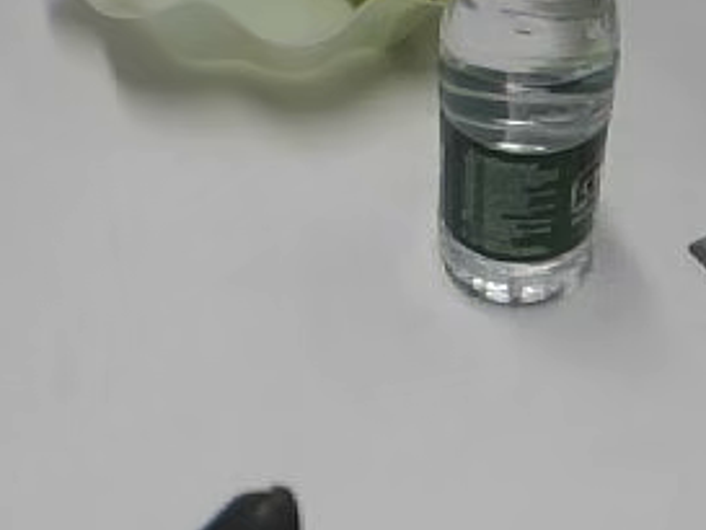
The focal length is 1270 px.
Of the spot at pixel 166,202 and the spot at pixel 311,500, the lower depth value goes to the spot at pixel 311,500.
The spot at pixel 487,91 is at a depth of 40 centimeters.
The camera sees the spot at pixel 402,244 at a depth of 49 centimeters.
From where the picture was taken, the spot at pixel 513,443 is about 42 centimeters away.
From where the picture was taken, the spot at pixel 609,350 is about 45 centimeters away.
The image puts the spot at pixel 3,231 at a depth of 50 centimeters.
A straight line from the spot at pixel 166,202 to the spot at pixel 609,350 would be 18 centimeters long.
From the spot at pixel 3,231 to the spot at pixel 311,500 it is 17 centimeters.
